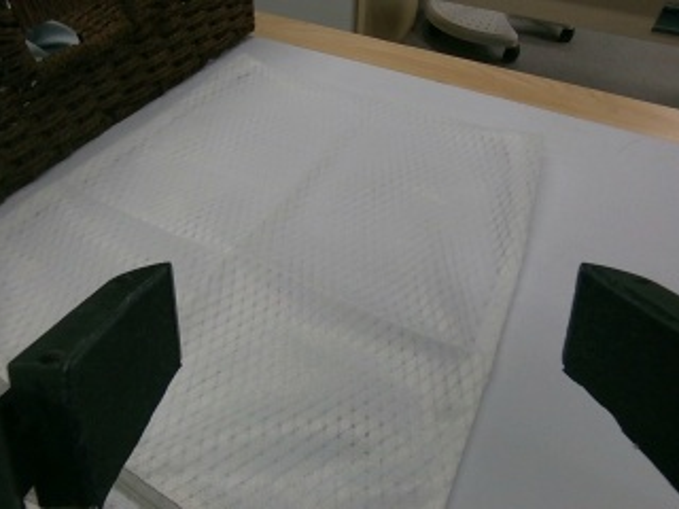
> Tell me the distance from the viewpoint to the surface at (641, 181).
Depth: 31.4 cm.
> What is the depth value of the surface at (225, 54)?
The depth is 41.9 cm.
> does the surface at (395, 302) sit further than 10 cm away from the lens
Yes
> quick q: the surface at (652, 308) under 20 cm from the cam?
Yes
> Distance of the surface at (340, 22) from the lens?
Roughly 143.0 cm.
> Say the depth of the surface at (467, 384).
It's 20.8 cm away.
